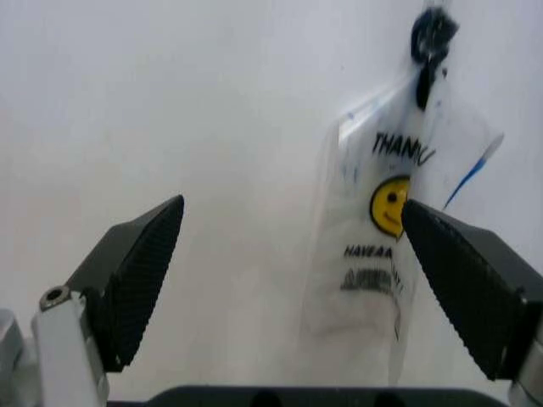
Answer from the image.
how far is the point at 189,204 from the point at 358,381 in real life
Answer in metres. 0.440
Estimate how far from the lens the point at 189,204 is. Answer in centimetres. 43.8
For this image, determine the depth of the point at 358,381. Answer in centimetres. 57.5
